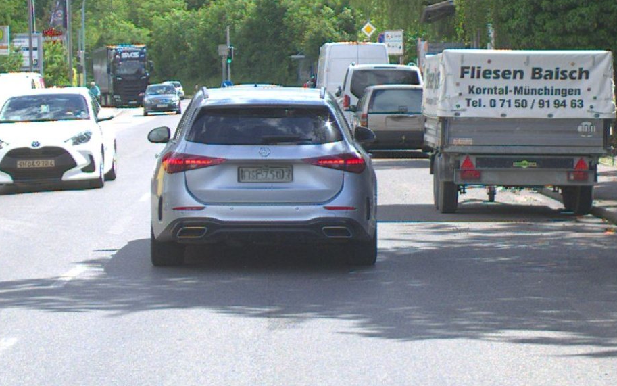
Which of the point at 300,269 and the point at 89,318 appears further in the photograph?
the point at 300,269

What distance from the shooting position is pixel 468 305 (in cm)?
1566

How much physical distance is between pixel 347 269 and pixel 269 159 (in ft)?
5.23

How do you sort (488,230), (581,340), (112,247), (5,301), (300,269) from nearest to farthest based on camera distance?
(581,340)
(5,301)
(300,269)
(112,247)
(488,230)

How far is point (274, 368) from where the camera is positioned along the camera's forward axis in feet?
40.3

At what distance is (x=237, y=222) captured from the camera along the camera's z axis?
17197 mm

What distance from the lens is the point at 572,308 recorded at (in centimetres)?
1553

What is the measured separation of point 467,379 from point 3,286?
612 centimetres

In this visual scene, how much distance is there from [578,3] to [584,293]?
26.1 m

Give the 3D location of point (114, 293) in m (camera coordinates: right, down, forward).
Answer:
(-1.38, 0.71, 16.51)

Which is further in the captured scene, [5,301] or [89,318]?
[5,301]

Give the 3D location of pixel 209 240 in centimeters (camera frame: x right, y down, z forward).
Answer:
(-74, 35, 1729)

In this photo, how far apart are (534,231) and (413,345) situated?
9.58 metres

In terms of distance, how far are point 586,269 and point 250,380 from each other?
24.6 feet

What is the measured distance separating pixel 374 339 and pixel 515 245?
7685 mm

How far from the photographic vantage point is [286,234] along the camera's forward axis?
56.7 ft

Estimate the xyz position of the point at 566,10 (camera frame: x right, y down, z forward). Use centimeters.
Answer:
(476, -333, 4257)

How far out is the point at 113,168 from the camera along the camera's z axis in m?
33.2

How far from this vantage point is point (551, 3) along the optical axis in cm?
4246

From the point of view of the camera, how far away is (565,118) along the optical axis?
24.8m

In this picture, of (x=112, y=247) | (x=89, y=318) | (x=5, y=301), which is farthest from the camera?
(x=112, y=247)

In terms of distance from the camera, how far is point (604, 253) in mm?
19978

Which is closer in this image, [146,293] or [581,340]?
[581,340]
